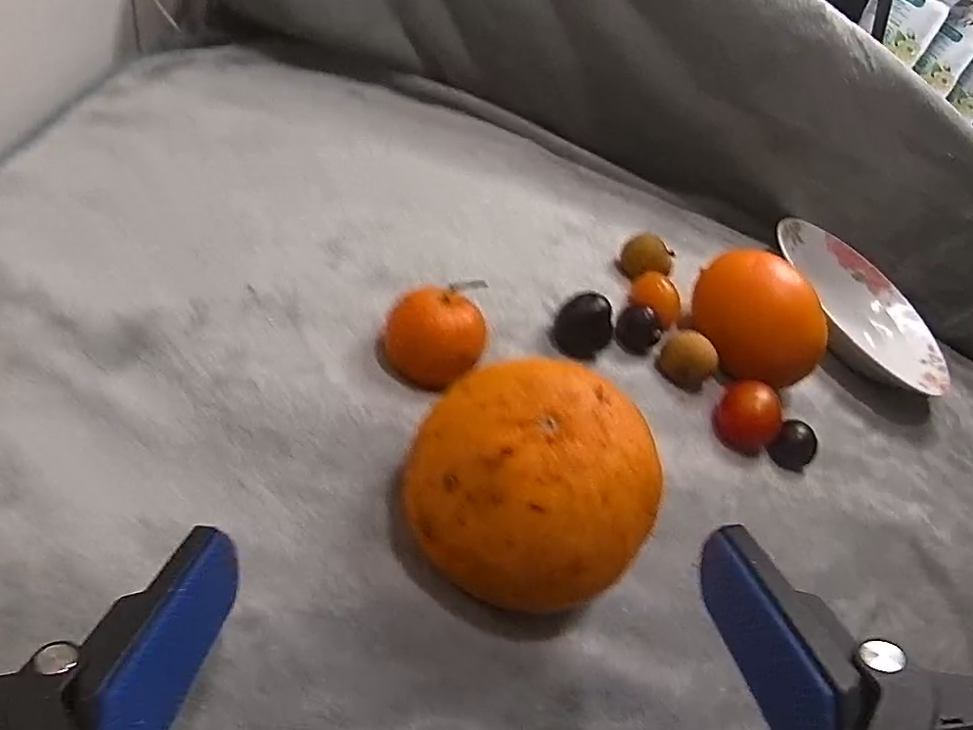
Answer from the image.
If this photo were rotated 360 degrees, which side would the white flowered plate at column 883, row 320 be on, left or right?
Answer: right
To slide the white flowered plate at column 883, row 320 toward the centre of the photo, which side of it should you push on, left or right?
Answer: right
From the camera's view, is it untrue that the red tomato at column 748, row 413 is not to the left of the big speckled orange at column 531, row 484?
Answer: no
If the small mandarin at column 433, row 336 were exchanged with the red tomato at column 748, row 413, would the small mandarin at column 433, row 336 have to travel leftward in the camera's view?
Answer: no
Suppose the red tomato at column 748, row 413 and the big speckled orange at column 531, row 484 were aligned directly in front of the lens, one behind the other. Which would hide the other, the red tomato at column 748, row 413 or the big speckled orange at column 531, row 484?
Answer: the big speckled orange
